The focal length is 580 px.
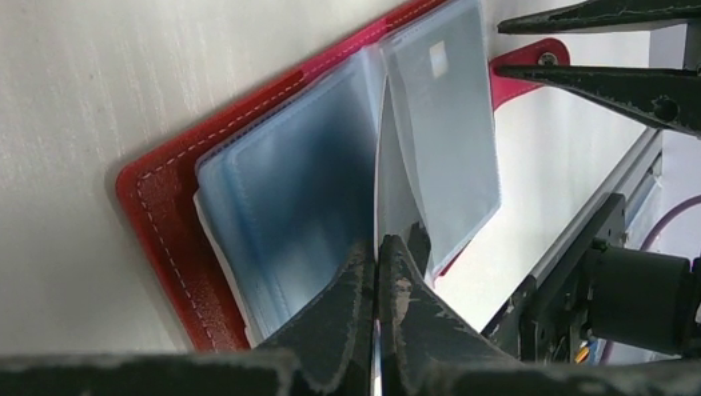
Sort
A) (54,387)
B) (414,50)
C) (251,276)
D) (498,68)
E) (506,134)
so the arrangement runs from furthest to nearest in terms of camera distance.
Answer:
(506,134), (498,68), (414,50), (251,276), (54,387)

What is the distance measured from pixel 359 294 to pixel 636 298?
30.0 centimetres

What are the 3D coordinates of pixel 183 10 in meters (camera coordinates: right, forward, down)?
(-0.036, 0.127, -0.041)

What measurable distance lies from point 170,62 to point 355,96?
0.171 feet

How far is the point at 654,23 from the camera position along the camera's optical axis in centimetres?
19.3

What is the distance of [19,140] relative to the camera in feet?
0.343

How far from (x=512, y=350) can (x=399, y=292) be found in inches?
8.94

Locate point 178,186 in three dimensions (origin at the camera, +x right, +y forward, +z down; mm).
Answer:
(-37, 127, -3)

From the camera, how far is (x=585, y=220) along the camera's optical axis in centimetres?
39.1

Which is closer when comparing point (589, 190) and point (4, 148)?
point (4, 148)

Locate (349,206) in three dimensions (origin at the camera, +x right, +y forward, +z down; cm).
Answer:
(0.0, 15.9, 0.2)

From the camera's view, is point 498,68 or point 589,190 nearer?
point 498,68

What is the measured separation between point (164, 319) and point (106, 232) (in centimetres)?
2.6

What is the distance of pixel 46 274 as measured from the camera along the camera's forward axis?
111 mm

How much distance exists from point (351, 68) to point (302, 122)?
0.086ft

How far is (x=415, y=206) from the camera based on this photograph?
0.604 ft

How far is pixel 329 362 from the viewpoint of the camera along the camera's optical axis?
74 millimetres

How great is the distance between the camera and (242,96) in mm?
142

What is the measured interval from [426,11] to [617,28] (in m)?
0.077

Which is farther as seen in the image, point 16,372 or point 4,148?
point 4,148

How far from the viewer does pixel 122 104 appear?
0.119 metres

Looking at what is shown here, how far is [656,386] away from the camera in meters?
0.032

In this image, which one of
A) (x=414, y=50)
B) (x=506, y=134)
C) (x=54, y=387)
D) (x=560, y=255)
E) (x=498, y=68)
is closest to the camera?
(x=54, y=387)
